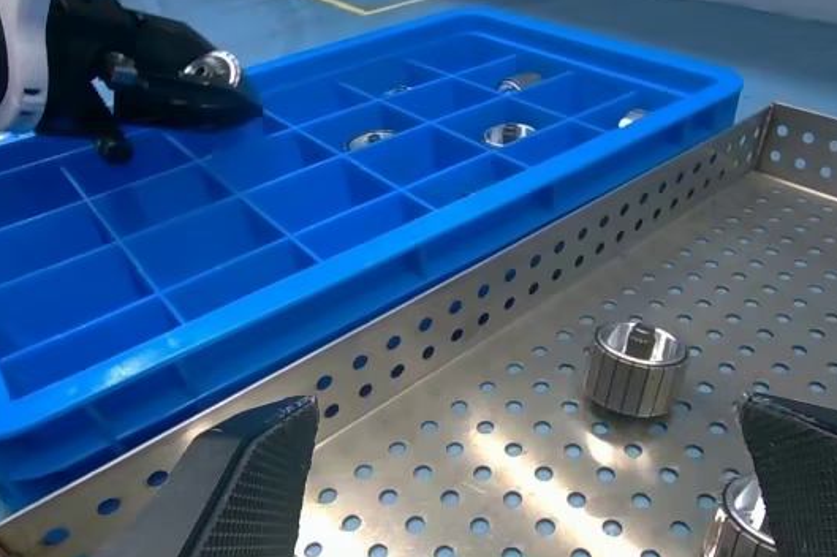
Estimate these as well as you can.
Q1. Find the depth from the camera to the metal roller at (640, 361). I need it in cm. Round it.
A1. 23cm

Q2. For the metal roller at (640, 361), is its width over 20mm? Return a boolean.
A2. True

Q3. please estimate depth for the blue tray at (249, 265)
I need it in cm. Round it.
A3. 28cm

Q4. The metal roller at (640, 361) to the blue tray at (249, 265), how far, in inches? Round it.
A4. 7in

